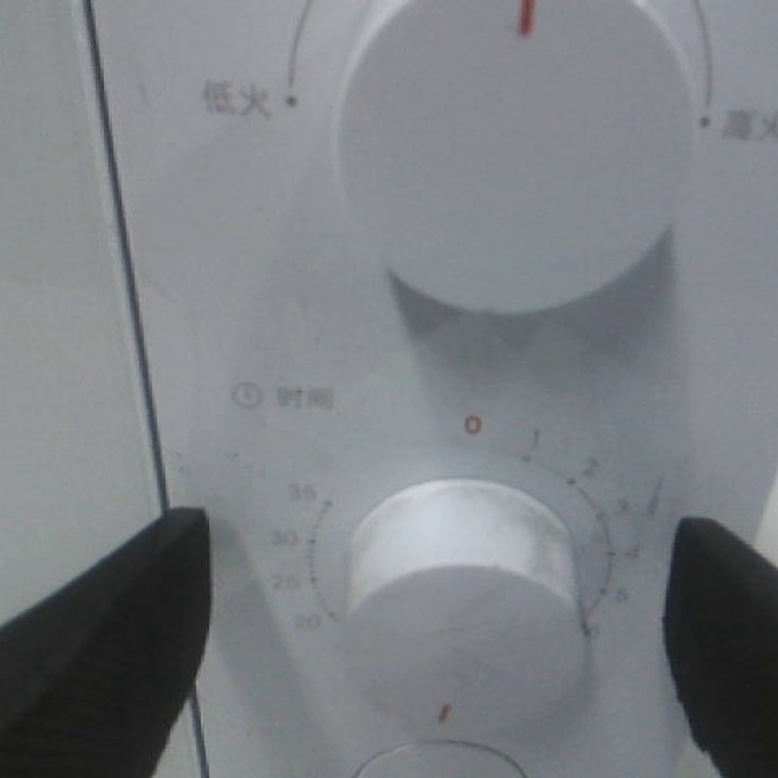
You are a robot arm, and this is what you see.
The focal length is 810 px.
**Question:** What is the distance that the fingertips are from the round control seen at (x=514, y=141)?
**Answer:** 0.066 meters

